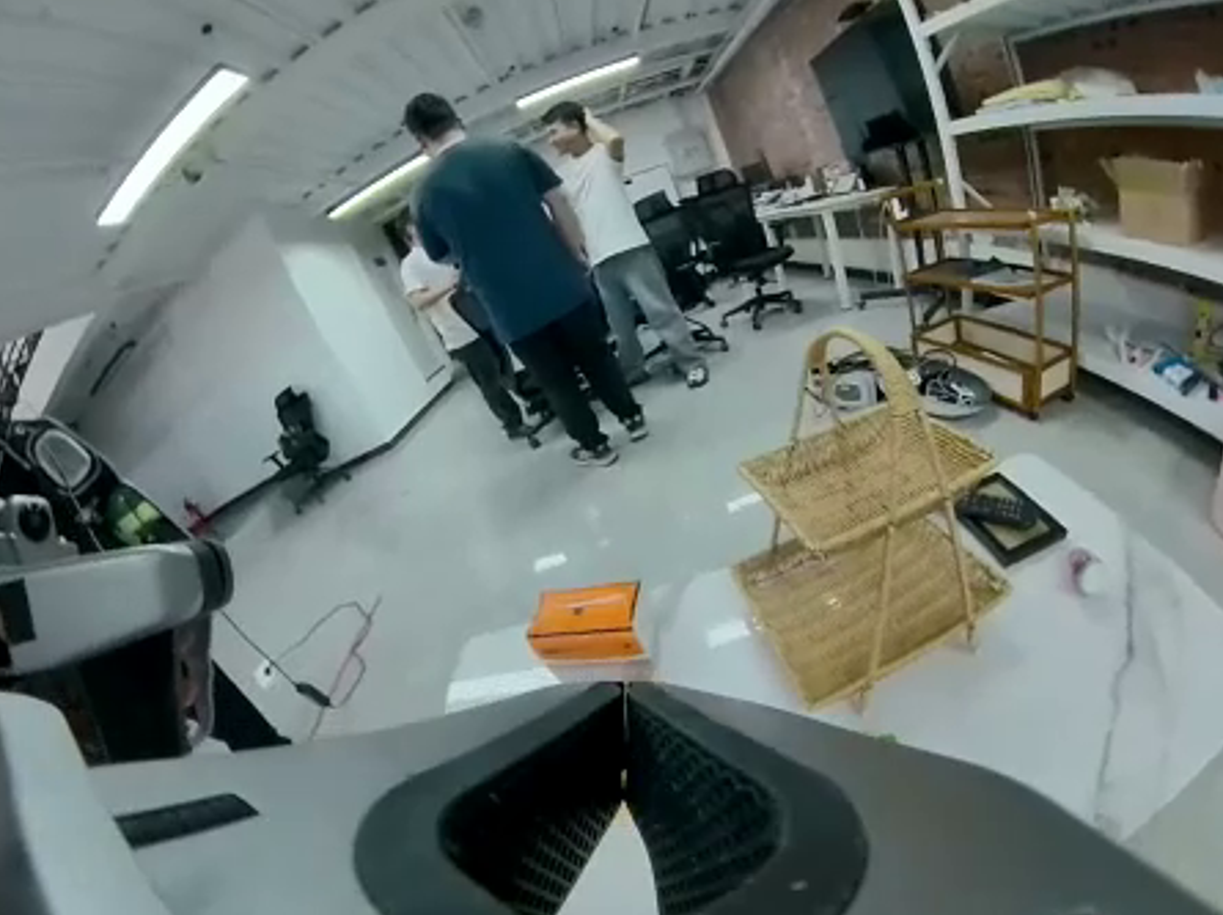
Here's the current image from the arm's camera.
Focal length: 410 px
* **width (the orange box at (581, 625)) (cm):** 9.3
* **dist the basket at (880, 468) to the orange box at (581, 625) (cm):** 38.9
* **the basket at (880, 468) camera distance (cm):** 37.5
